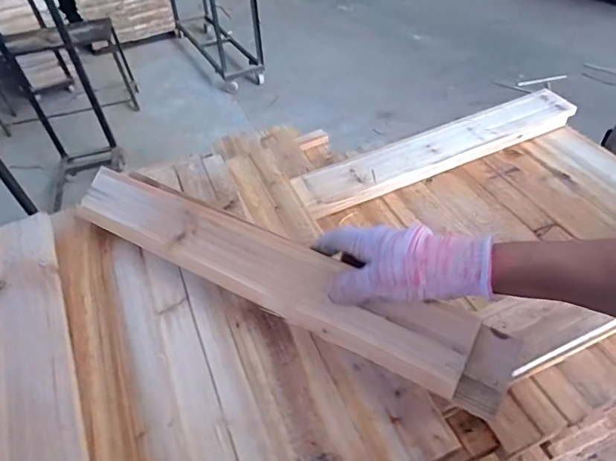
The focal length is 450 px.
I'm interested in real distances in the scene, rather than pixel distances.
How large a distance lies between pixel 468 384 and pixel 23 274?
1.545 ft

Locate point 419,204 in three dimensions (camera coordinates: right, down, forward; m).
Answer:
(0.165, -0.038, 0.657)

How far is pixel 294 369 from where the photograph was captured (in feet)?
1.40

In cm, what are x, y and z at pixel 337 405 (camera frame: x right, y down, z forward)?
(2.7, 15.8, 40.3)

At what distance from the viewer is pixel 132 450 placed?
0.39 m

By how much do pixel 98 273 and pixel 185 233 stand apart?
12.1cm

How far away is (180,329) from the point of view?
18.54 inches

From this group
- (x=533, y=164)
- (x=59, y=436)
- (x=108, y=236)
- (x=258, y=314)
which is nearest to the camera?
(x=59, y=436)

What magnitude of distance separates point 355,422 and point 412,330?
3.75 inches

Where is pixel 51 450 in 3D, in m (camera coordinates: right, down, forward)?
(-0.208, 0.179, 0.362)

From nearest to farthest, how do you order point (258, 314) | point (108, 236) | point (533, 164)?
point (258, 314), point (108, 236), point (533, 164)

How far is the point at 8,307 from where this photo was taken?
1.519 feet

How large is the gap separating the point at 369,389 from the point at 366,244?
134 millimetres

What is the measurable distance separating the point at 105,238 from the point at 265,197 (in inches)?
8.25

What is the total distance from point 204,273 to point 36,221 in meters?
0.25

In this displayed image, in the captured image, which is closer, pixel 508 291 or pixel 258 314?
pixel 508 291

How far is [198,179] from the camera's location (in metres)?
0.64

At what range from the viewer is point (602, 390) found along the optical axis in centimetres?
45.0

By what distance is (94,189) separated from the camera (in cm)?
58.2

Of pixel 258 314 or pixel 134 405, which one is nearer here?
pixel 134 405

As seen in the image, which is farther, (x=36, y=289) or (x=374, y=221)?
(x=374, y=221)

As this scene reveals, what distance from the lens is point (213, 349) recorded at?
0.45m

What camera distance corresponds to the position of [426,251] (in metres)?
0.37
